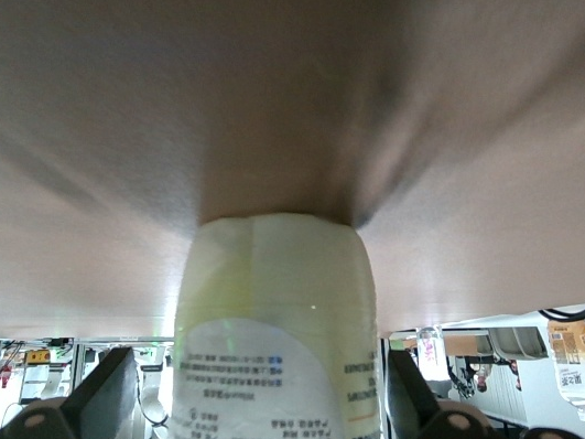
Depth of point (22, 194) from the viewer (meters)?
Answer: 0.121
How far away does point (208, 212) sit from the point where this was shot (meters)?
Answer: 0.140
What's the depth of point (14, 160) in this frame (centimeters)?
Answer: 9.9
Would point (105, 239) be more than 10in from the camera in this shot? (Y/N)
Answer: N
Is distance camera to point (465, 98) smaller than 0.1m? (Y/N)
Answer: Y
